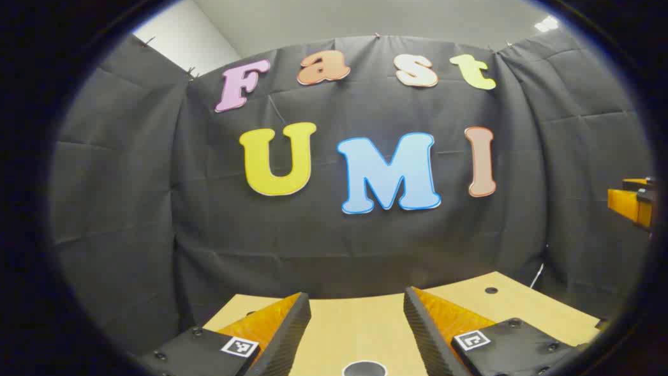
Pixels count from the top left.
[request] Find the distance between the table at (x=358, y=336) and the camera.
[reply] 484 mm
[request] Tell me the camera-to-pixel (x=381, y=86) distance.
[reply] 896 mm
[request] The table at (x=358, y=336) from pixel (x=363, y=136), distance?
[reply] 903 mm
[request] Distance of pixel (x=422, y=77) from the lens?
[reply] 851 mm
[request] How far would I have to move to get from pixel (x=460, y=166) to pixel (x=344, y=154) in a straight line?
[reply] 556 mm
